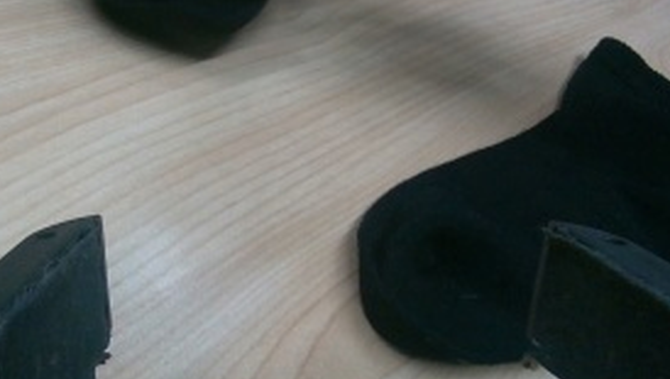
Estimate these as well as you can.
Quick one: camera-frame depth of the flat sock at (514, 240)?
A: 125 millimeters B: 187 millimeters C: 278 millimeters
B: 187 millimeters
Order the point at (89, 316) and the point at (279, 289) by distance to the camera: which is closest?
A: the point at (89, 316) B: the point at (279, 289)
A: the point at (89, 316)
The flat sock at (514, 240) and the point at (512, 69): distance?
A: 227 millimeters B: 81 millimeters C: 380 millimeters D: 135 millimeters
D: 135 millimeters
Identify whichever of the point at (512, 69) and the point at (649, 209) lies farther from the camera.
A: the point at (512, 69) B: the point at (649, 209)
A: the point at (512, 69)
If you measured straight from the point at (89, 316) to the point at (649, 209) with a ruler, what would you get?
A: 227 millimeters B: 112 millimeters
A: 227 millimeters
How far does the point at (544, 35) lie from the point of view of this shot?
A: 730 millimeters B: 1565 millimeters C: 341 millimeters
C: 341 millimeters
